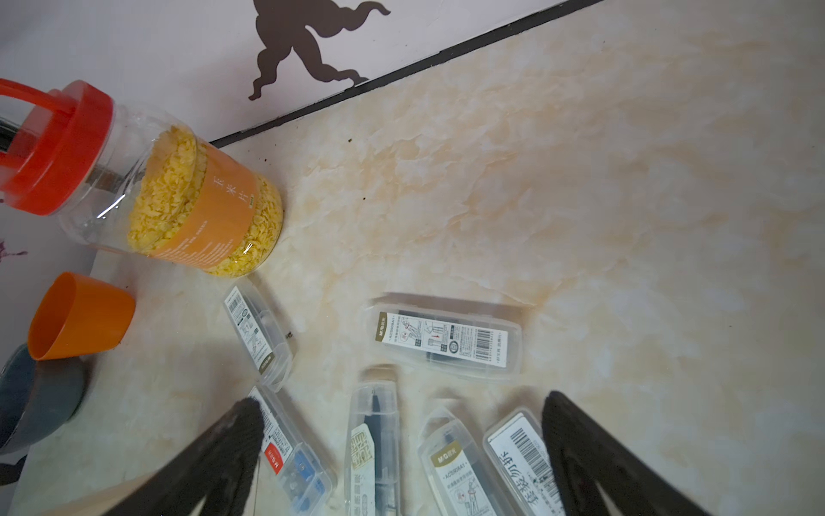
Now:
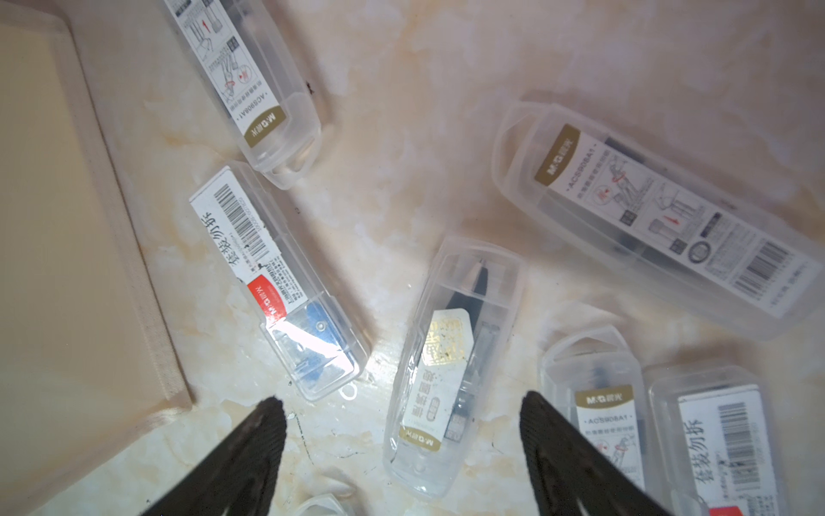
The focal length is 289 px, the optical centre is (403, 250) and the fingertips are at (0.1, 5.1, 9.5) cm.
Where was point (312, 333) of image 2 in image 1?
[298, 473]
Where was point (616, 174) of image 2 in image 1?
[406, 325]
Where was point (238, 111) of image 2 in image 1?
[256, 359]
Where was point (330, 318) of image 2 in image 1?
[307, 459]
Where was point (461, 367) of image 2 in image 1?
[371, 464]
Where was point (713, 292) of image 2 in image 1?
[469, 364]
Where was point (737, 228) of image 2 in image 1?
[463, 329]
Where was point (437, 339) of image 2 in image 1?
[356, 450]
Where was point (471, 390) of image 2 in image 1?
[384, 482]
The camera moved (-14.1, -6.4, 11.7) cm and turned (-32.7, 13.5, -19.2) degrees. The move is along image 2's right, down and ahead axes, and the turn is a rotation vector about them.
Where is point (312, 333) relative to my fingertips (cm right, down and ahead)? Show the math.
Same point in image 1: (298, 473)
Lens distortion: small
Without the rotation = (298, 473) rotated by (32.7, -13.5, 19.2) degrees = (203, 239)
Parallax in x = 203 − 312 = -109 px
Pixels from centre = 203 − 403 = -200 px
Depth = (focal length × move right − pixels from centre × move ahead) ÷ parallax = (289 × (-14.1) − (-200) × 11.7) ÷ (-109) = (-4074.9 − (-2340)) ÷ (-109) = -1734.9 ÷ (-109) = 15.9 cm
Right of the camera ≈ -5.0 cm
Down from the camera ≈ 4.2 cm
Offset = (right, down, depth) − fingertips = (-5.0, 4.2, 15.9) − (0.1, 5.1, 9.5) = (-5.1, -0.9, 6.4) cm
Would closing now pinch that exact spot? no
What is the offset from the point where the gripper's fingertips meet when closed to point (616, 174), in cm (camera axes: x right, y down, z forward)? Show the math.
Same point in image 1: (406, 325)
Lens distortion: small
Without the rotation = (406, 325) rotated by (32.7, -13.5, 19.2) degrees = (338, 142)
Parallax in x = 338 − 616 = -278 px
Pixels from centre = 338 − 403 = -65 px
Depth = (focal length × move right − pixels from centre × move ahead) ÷ parallax = (289 × (-14.1) − (-65) × 11.7) ÷ (-278) = (-4074.9 − (-760.5)) ÷ (-278) = -3314.4 ÷ (-278) = 11.9 cm
Right of the camera ≈ 8.8 cm
Down from the camera ≈ -2.9 cm
Offset = (right, down, depth) − fingertips = (8.8, -2.9, 11.9) − (0.1, 5.1, 9.5) = (8.7, -8.0, 2.4) cm
Would closing now pinch that exact spot? no
